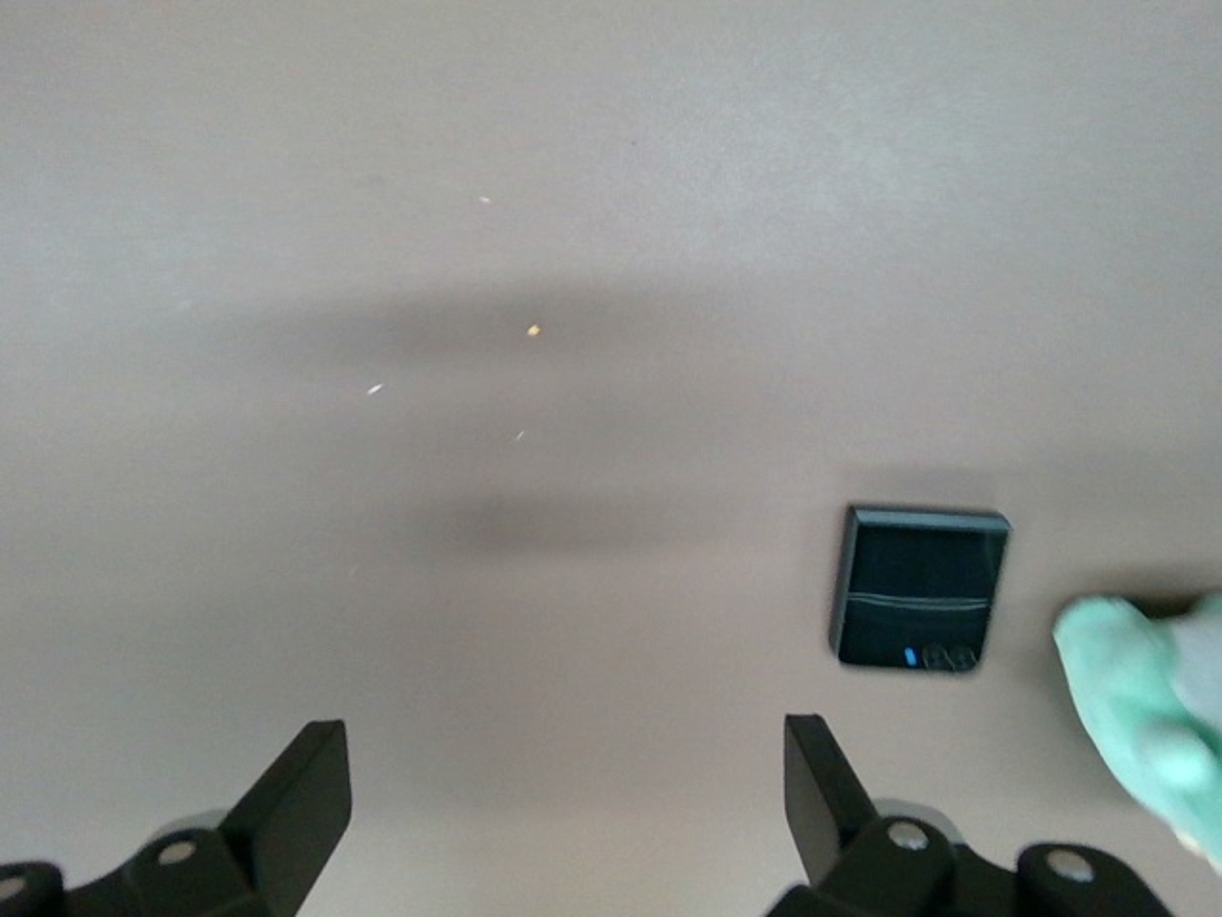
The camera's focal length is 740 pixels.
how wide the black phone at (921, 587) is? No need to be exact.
7 centimeters.
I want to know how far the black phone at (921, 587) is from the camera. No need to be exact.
35 centimeters.
